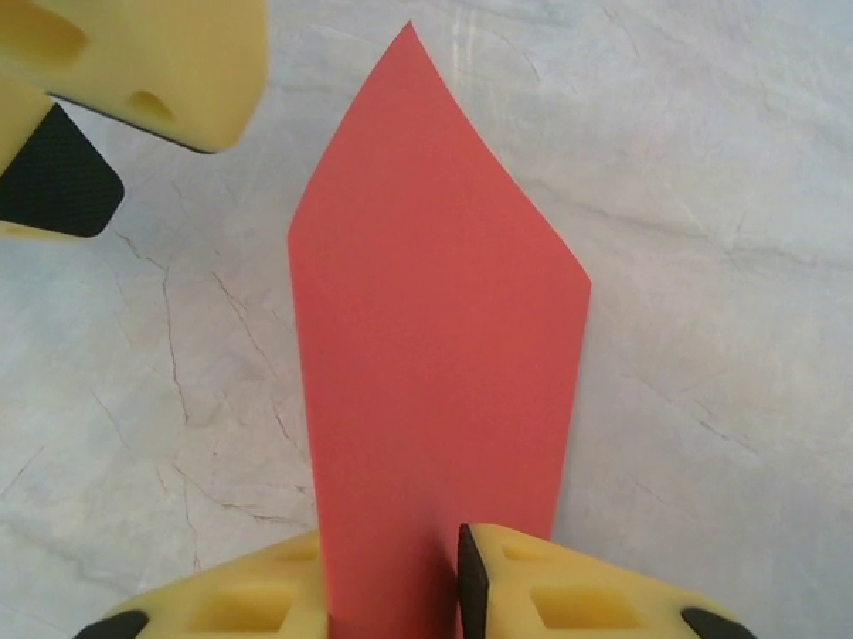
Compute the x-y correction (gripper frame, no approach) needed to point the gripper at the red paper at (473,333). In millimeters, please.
Right: 16 millimetres, up: 12 millimetres.
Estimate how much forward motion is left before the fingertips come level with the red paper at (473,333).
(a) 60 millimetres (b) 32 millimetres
(a)
